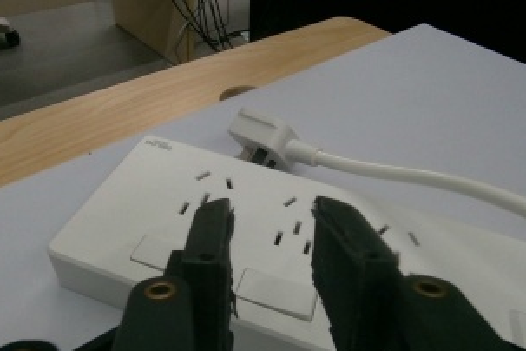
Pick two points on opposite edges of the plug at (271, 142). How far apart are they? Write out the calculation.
True span ≈ 4.9 cm
Edges: (229, 127), (312, 157)
Apparent span = √((312 - 229)² + (157 - 127)²) = 88 px
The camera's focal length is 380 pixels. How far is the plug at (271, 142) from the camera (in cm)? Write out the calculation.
Distance from the camera = focal length × true span / apparent span = 380 × 4.9 / 88 = 21.2 cm
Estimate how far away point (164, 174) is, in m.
0.183
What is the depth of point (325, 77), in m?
0.317
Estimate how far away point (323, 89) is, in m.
0.303
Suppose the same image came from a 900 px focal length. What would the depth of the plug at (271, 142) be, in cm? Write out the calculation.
Distance from the camera = focal length × true span / apparent span = 900 × 4.9 / 88 = 50.1 cm
